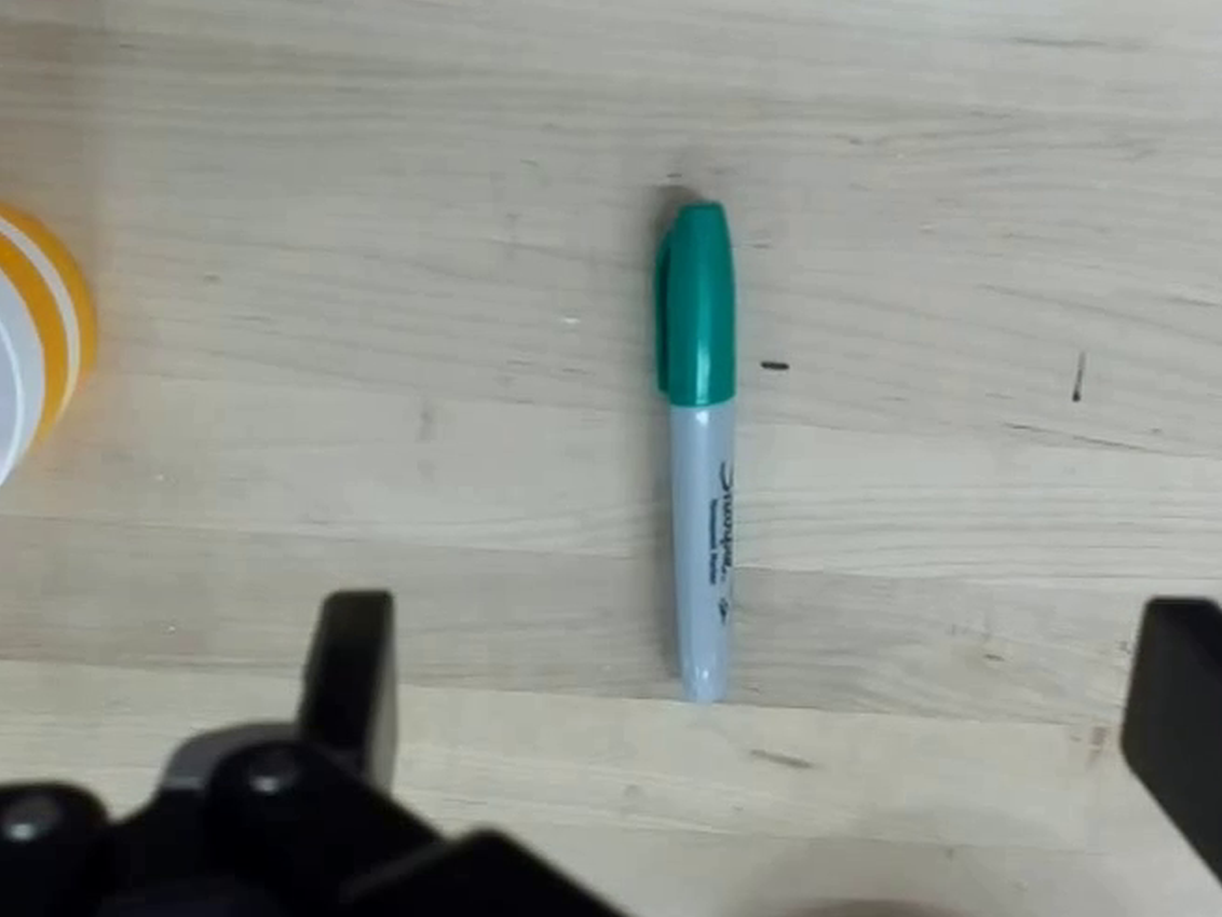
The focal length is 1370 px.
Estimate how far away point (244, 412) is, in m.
0.368
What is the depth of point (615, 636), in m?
0.393
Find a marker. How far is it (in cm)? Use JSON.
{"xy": [697, 252], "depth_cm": 34.6}
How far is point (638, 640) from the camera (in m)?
0.394
